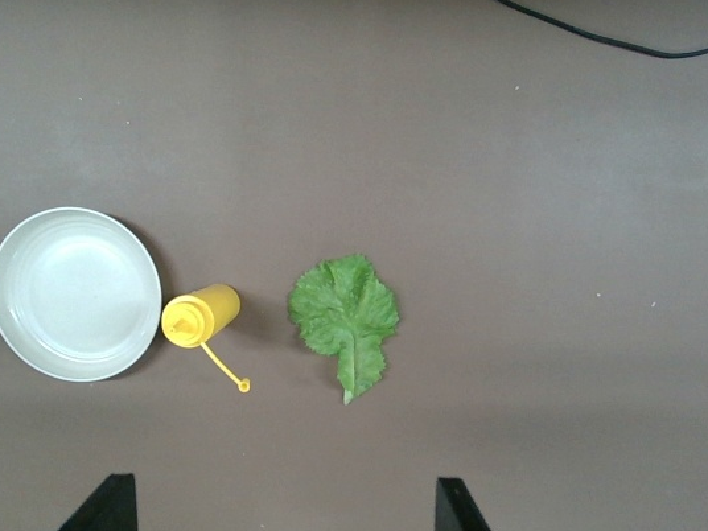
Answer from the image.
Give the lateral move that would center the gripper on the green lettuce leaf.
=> 3.5 cm to the right.
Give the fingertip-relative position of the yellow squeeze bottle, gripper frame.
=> 9.8 cm to the left, 1.7 cm up, 28.5 cm forward.
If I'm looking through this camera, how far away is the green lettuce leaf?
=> 57.6 cm.
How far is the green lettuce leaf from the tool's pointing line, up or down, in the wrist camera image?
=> 0.6 cm up.
